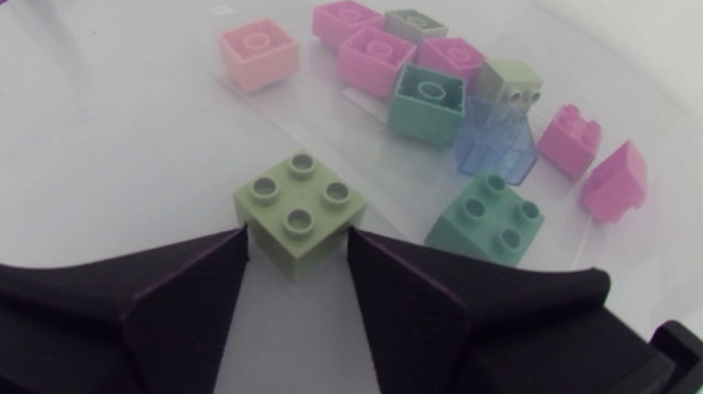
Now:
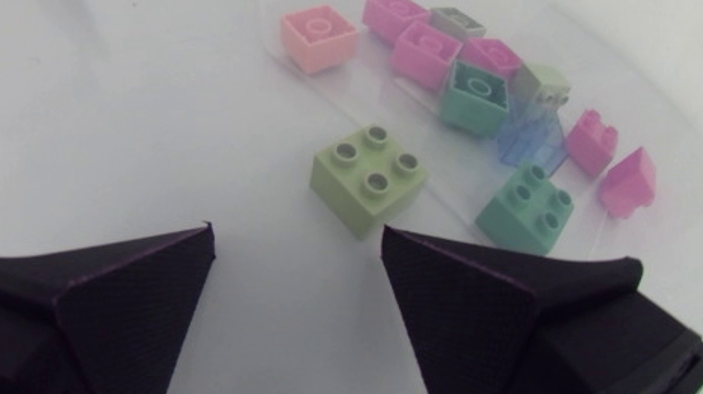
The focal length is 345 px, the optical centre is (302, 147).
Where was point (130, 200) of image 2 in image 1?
[69, 227]
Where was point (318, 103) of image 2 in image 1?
[258, 122]
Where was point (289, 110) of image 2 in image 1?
[227, 132]
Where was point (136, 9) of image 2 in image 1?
[98, 37]
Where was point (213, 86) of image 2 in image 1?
[156, 111]
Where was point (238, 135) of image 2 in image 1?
[173, 160]
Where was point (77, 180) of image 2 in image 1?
[27, 208]
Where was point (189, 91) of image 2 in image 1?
[133, 117]
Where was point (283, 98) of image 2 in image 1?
[223, 119]
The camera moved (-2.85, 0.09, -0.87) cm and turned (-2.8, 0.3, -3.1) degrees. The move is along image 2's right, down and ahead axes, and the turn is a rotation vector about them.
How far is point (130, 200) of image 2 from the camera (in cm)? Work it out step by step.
Same point in image 1: (69, 227)
Lens distortion: too large to triangulate
Depth ≈ 12.4 cm
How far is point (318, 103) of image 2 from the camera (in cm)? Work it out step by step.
Same point in image 1: (258, 122)
Lens distortion: small
Corrected for the turn = (258, 122) rotated by (2.8, -0.3, 3.1) degrees = (258, 103)
Parallax in x = 258 - 318 = -60 px
Pixels from centre = 258 - 302 = -44 px
Depth = (focal length × move right - pixels from centre × move ahead) / parallax = (345 × (-2.85) - (-44) × (-0.87)) / (-60) = (-983.25 - 38.28) / (-60) = -1021.53 / (-60) = 17.0 cm
